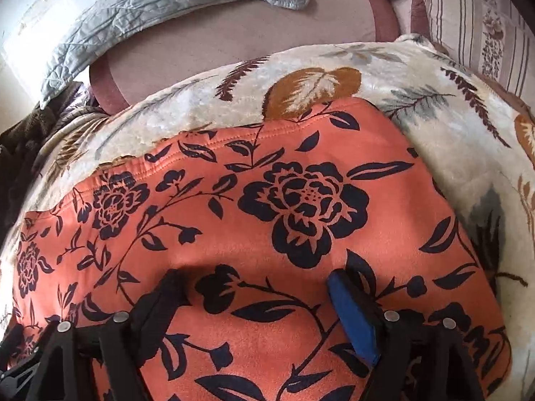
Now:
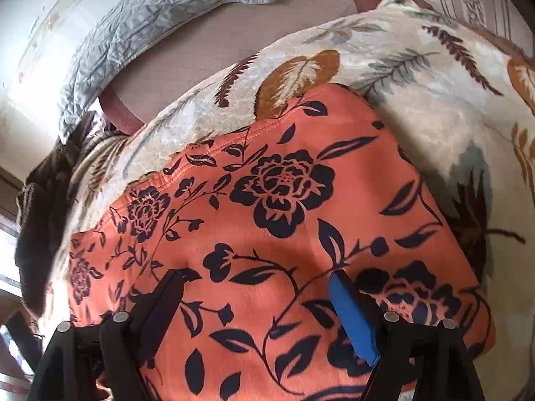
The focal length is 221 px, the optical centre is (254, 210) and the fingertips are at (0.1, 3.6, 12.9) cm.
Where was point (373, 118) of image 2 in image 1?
[406, 144]
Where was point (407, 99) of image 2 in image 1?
[431, 134]
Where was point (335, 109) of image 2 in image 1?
[367, 126]
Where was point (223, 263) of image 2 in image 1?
[223, 290]
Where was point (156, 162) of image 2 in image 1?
[136, 147]
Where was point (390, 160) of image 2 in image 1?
[427, 193]
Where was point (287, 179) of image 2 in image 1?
[313, 196]
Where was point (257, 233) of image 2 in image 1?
[273, 257]
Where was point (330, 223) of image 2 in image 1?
[360, 256]
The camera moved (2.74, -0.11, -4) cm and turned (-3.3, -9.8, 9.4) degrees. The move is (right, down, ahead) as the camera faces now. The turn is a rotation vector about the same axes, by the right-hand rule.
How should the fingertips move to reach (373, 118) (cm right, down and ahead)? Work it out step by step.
Match in image 1: (406, 144)
Lens distortion: too large to triangulate
Estimated depth ≈ 14.3 cm
Right of the camera ≈ 9.3 cm
Down from the camera ≈ -7.2 cm
Offset = (right, down, depth) - fingertips = (9.3, -7.2, 14.3) - (0.1, 3.6, 12.9) = (9.2, -10.8, 1.4) cm
If I closed now, would that point be between the fingertips? no
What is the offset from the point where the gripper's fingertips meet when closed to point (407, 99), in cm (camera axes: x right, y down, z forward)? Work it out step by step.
Match in image 1: (431, 134)
Lens distortion: too large to triangulate
Estimated depth ≈ 15.9 cm
Right of the camera ≈ 15.3 cm
Down from the camera ≈ -11.1 cm
Offset = (right, down, depth) - fingertips = (15.3, -11.1, 15.9) - (0.1, 3.6, 12.9) = (15.2, -14.7, 3.0) cm
If I closed now, would that point be between the fingertips? no
